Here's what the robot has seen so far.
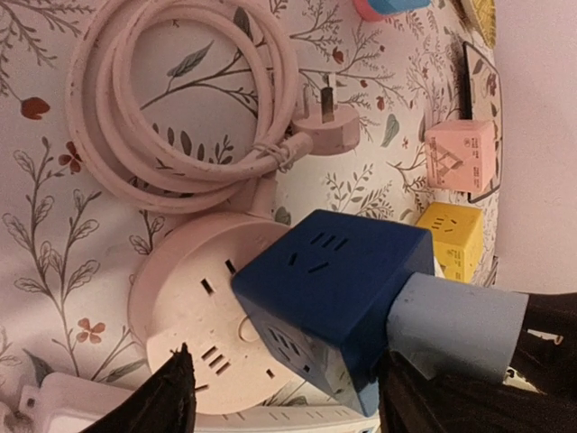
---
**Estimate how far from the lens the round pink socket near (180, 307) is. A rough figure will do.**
0.11 m.

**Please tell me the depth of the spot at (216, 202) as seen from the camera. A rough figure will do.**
0.14 m.

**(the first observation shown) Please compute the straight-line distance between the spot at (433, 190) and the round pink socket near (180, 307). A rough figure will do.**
0.28 m.

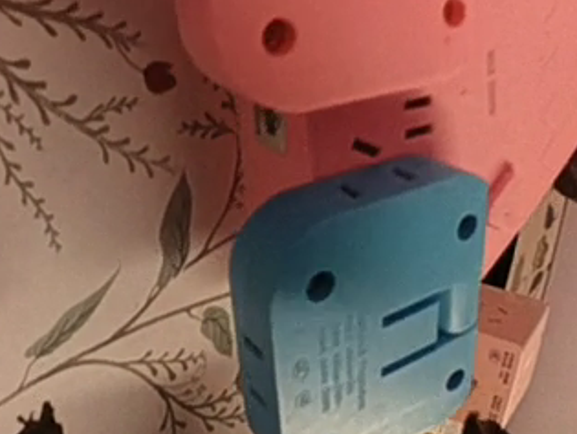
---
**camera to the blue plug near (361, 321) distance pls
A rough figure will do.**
0.11 m.

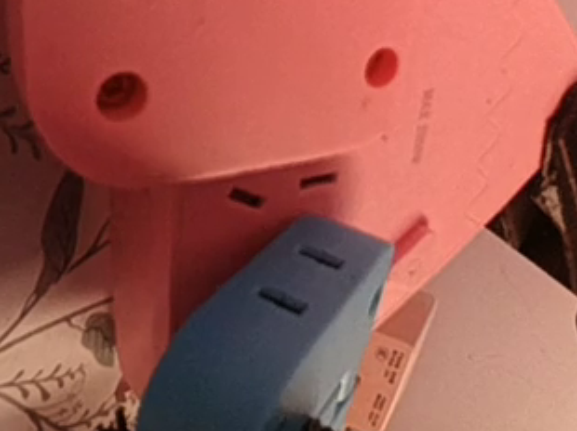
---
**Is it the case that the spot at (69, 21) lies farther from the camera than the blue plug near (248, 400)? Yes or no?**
No.

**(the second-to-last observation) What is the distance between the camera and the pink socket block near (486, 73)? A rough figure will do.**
0.13 m.

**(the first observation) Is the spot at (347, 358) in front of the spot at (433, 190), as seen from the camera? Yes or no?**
Yes.

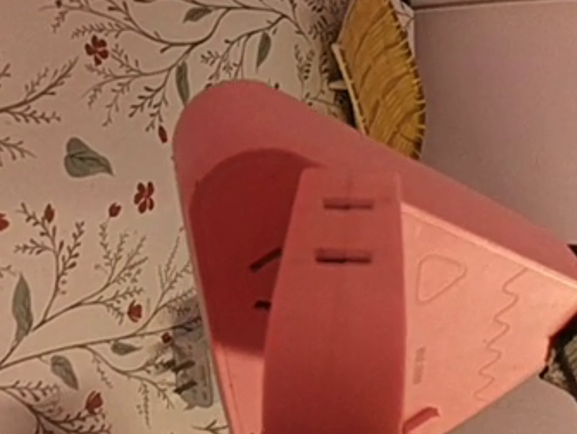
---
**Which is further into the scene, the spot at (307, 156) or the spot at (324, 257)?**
The spot at (307, 156).

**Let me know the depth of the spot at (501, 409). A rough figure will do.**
0.75 m.

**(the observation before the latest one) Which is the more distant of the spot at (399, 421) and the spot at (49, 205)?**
The spot at (399, 421).

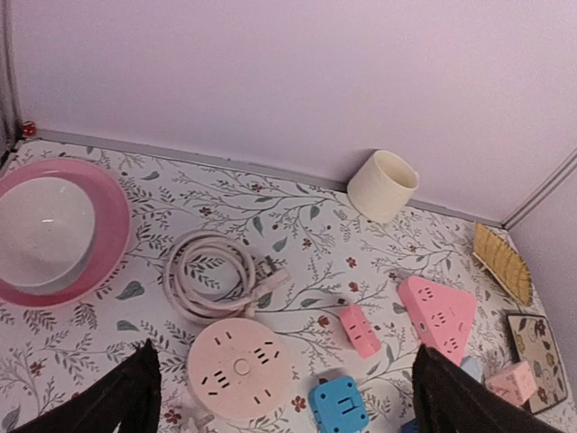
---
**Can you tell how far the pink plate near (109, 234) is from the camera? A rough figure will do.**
0.29 m.

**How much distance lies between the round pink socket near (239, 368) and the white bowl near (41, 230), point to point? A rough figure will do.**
0.24 m.

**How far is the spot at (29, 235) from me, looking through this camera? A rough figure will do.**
0.24 m.

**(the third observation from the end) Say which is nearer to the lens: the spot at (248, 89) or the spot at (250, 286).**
The spot at (248, 89).

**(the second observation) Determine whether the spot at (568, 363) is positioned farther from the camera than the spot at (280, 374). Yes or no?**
Yes.

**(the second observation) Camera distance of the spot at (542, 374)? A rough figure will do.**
0.72 m.

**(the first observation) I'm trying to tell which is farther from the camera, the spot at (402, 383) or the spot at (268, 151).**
The spot at (268, 151).

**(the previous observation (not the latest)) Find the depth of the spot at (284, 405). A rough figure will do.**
0.07 m.

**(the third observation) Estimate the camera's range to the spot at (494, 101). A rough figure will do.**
0.13 m.

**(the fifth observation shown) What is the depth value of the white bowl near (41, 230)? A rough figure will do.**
0.25 m.

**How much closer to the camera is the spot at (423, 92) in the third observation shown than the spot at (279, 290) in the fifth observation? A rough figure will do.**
0.25 m.

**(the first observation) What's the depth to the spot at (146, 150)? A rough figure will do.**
0.12 m.

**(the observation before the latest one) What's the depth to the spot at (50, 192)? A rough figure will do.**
0.25 m.

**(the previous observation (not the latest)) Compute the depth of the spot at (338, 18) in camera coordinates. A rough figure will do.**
0.51 m.

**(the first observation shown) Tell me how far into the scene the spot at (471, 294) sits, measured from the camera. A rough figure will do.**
0.08 m.

